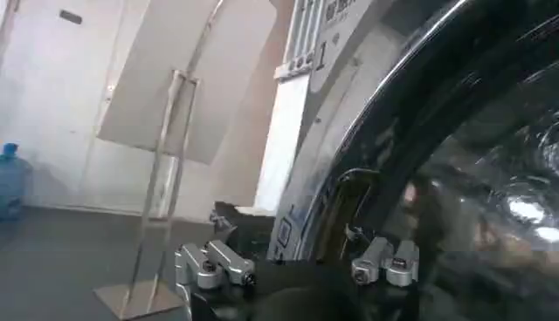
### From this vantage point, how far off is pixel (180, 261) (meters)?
The camera is 0.152 meters from pixel (180, 261).

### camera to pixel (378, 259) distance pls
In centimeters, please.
Close to 15.1 centimeters.

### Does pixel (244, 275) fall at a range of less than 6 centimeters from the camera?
no

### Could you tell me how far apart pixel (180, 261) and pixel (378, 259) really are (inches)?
I get 4.1 inches.

